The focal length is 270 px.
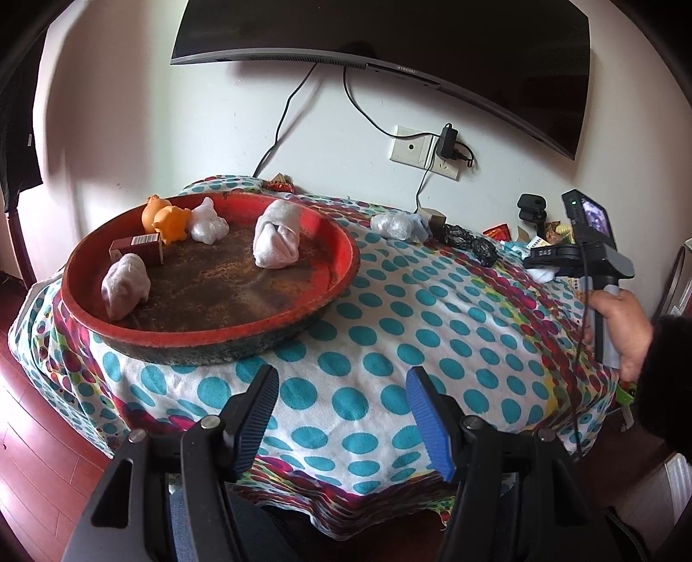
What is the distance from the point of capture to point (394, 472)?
0.615 feet

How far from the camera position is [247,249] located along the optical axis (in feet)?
1.03

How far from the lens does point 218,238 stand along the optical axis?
308 mm

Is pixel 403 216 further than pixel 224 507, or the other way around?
pixel 403 216

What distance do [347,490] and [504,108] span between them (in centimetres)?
68.6

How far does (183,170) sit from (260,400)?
0.69m

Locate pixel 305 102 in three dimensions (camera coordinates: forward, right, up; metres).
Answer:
(0.466, -0.079, 0.434)

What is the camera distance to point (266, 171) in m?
0.56

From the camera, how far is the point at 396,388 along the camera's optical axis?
18.7cm

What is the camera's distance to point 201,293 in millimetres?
227

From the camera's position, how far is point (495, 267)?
0.44 meters

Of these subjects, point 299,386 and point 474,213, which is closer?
point 299,386

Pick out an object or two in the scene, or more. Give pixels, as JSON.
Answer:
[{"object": "wall", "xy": [129, 129]}, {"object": "red tray", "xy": [337, 276]}]

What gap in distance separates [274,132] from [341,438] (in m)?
0.60

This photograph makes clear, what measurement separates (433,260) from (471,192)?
1.083 feet

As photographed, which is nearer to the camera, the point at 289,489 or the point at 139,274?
the point at 139,274

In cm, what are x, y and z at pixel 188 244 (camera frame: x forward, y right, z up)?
(29.8, -19.8, 7.1)

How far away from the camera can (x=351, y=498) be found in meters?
0.21
